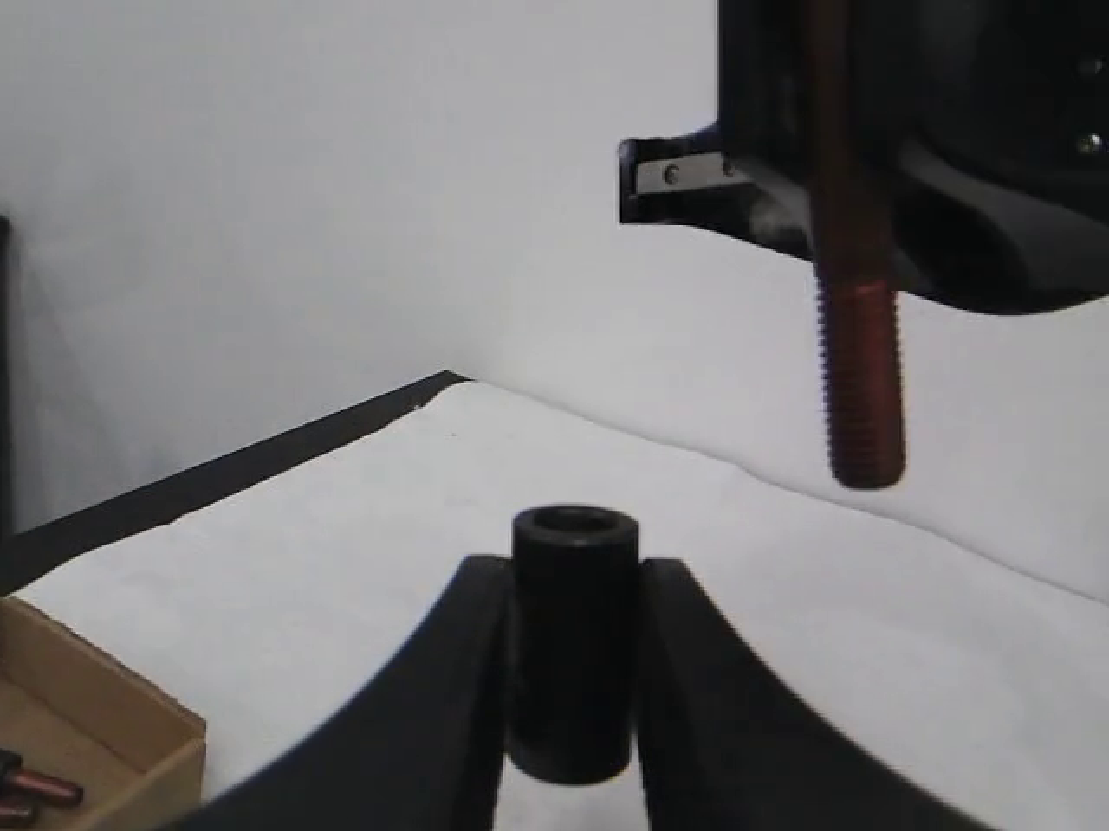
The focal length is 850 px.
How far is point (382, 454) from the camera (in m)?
0.70
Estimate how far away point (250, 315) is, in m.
1.01
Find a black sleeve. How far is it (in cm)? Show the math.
Pixel: (574, 676)
Edges: (570, 785), (577, 504)
Size in pixels = √((577 - 570)² + (785 - 504)²) = 281 px
Actual size ≈ 3.5 cm
Depth = focal length × actual size / size in pixels = 850 × 3.5 / 281 = 10.6 cm
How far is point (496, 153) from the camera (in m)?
0.79
